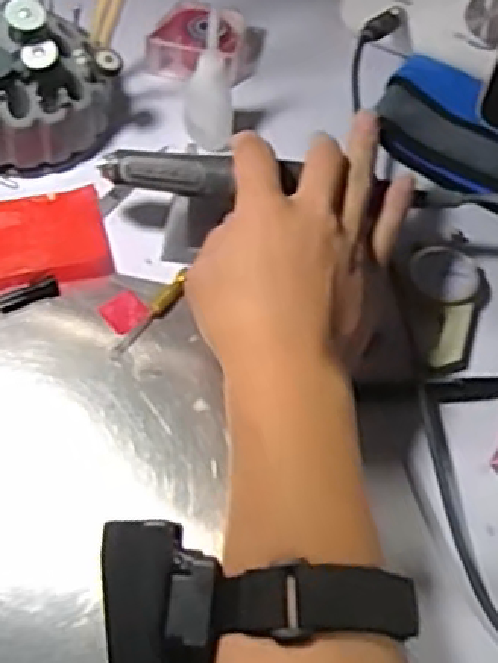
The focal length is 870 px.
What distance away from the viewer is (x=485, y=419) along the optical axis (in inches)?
17.74

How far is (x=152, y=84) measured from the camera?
57.2 centimetres

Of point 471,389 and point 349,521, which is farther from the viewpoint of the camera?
point 471,389

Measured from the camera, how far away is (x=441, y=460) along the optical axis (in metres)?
0.439

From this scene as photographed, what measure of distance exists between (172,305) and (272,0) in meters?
0.287

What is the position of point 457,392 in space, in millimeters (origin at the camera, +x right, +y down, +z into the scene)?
(105, 29, 457)

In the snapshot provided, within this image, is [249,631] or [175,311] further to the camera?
[175,311]

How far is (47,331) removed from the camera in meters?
0.460

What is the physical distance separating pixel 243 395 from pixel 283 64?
305 millimetres

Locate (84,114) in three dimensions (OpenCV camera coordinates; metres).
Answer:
(-0.097, -0.127, 0.498)

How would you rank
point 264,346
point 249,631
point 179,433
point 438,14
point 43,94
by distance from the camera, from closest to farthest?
point 249,631
point 264,346
point 179,433
point 43,94
point 438,14

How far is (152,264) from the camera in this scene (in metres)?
0.488

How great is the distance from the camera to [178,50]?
1.873ft

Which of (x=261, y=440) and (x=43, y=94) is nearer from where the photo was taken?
(x=261, y=440)

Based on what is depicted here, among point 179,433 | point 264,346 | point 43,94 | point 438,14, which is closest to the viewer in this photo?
point 264,346

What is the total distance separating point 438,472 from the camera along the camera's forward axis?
1.428 ft

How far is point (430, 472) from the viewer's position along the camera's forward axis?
434 millimetres

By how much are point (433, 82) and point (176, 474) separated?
11.79 inches

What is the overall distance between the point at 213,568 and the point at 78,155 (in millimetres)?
282

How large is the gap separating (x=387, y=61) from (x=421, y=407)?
258 millimetres

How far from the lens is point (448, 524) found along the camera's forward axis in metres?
0.423

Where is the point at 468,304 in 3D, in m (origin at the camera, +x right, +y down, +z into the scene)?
(0.119, -0.016, 0.483)

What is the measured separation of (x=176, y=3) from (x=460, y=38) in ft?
0.628
